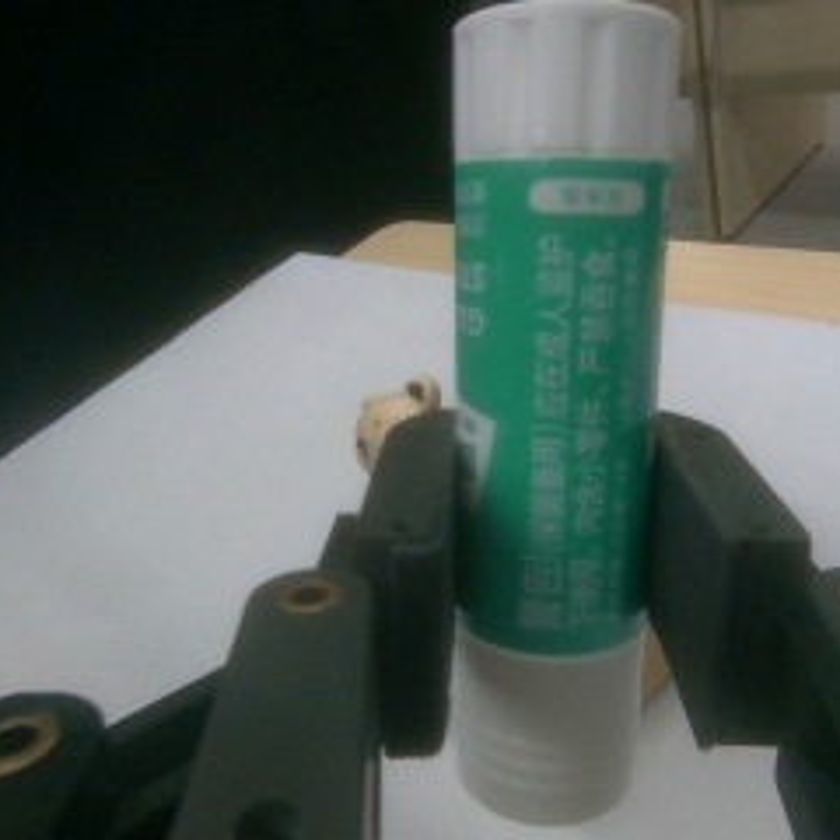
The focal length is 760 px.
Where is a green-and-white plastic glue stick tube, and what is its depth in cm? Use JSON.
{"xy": [561, 61], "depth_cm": 6.4}
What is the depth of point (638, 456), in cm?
7.6
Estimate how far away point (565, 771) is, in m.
0.082
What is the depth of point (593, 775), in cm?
8.3
